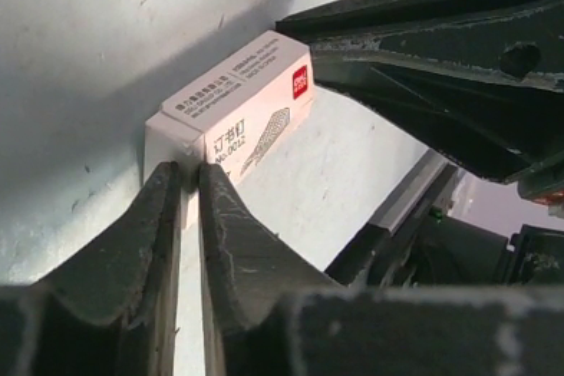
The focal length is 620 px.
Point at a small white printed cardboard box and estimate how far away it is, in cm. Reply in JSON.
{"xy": [230, 114], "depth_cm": 15.0}
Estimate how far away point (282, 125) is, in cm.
17.6
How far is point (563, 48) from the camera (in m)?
0.126
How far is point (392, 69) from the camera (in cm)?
17.2
